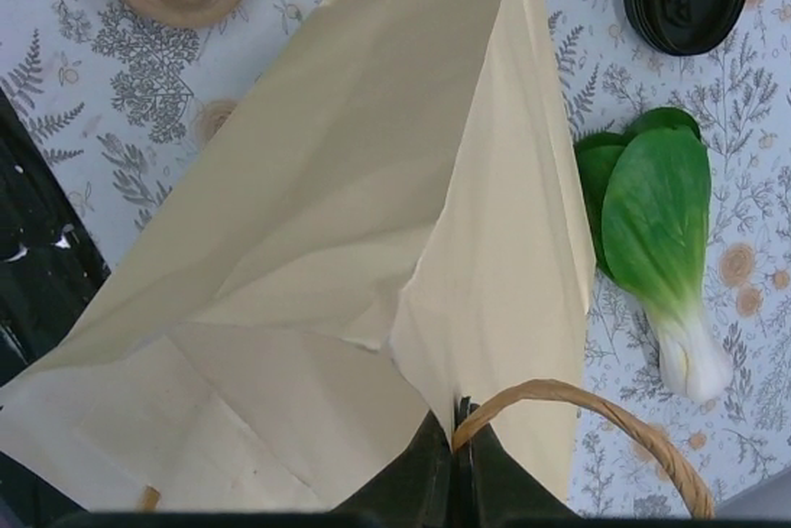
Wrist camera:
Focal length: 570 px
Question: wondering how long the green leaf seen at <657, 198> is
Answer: Around 13 cm.

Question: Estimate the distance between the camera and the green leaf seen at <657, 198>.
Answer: Around 40 cm.

